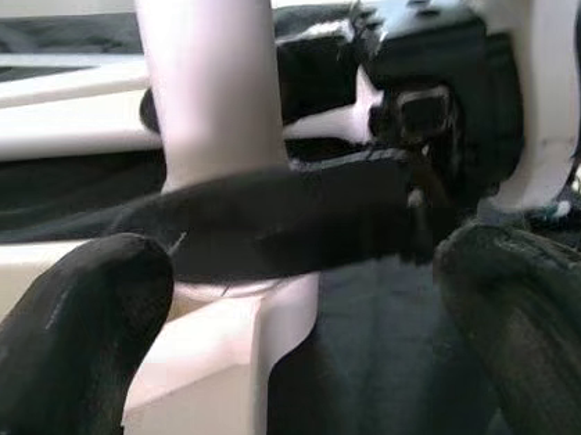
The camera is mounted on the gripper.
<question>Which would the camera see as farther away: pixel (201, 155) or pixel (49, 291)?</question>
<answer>Pixel (201, 155).</answer>
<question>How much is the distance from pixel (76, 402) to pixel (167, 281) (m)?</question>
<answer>Around 0.031 meters.</answer>
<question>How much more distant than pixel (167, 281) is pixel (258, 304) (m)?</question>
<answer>Around 0.111 meters.</answer>
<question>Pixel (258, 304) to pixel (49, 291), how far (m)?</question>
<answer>Around 0.135 meters.</answer>
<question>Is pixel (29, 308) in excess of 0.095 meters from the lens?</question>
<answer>No.</answer>
